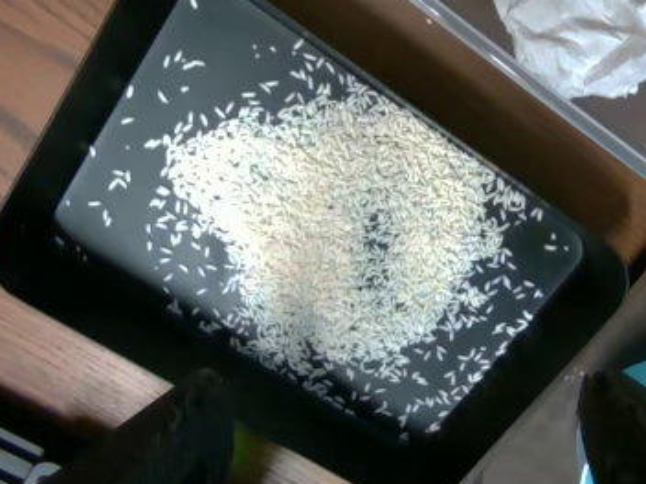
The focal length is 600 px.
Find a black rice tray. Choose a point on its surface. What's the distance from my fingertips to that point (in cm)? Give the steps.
Where the fingertips would meet: pixel (394, 402), depth: about 9.5 cm
Black rice tray: pixel (112, 255), depth: about 32.1 cm
Forward = object depth - fingertip depth = 32.1 - 9.5 = 22.6 cm
Right of the fingertips: about -15.4 cm
Down from the fingertips: about 0.1 cm
Total distance = sqrt(forward^2 + right^2 + down^2) = sqrt(22.6^2 + (-15.4)^2 + 0.1^2) = 27.3 cm
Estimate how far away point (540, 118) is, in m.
0.309
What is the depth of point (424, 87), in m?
0.302
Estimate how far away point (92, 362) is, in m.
0.344
